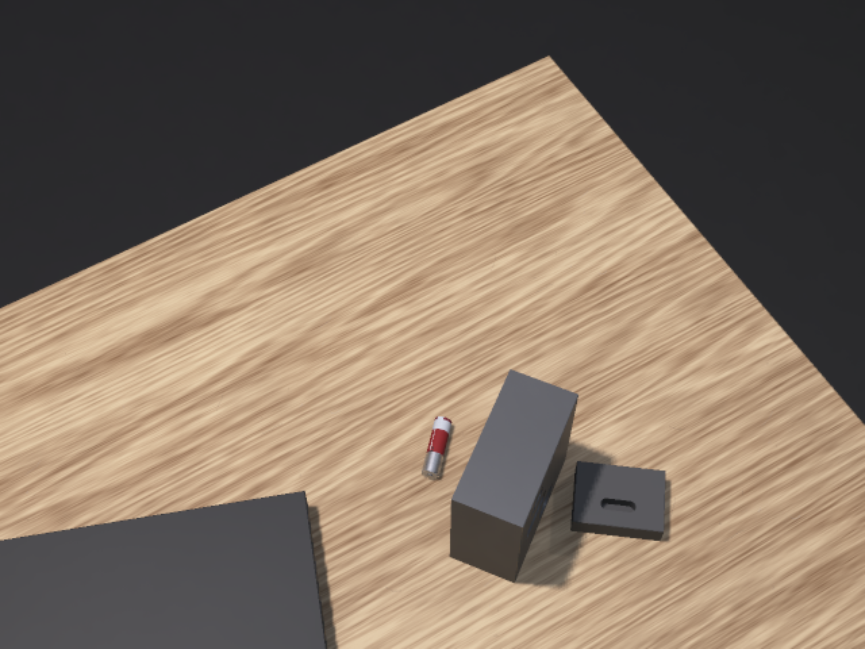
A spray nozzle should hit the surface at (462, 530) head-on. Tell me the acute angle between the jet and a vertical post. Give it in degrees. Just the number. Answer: 90
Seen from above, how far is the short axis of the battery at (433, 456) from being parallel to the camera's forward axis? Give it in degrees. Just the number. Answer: 77
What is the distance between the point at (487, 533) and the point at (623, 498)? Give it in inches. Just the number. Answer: 5
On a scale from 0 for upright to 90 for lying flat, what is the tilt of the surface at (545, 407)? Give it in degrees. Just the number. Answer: 90
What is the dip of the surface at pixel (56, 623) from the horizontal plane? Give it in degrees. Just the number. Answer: 0
